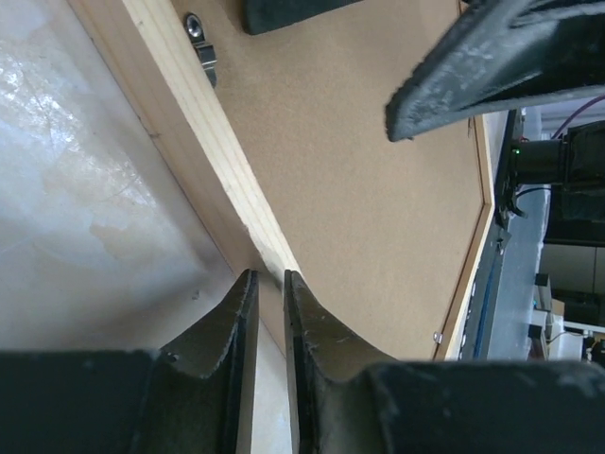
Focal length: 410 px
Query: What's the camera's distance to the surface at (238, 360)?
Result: 7.9cm.
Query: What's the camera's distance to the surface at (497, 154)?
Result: 56.9cm.
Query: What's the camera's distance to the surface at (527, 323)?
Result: 89.9cm.
